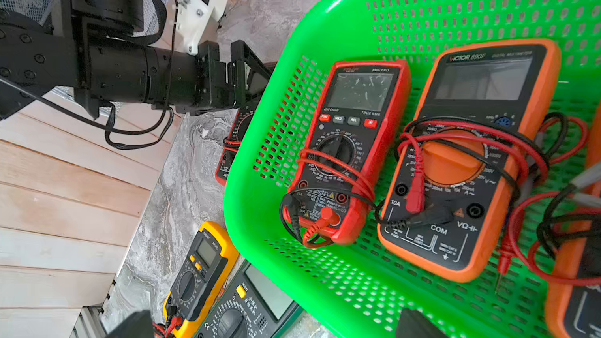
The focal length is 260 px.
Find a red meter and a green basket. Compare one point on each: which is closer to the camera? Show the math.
Red meter: at (352, 139), depth ≈ 24.8 cm
Green basket: at (282, 254), depth ≈ 22.3 cm
Comparison: 22.3 < 24.8
Answer: green basket
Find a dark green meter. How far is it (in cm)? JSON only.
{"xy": [241, 328], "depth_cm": 29.4}
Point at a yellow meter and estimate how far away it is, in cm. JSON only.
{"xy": [200, 266], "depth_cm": 36.0}
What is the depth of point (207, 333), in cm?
31.6
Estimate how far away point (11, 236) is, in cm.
48.5
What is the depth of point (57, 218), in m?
0.53
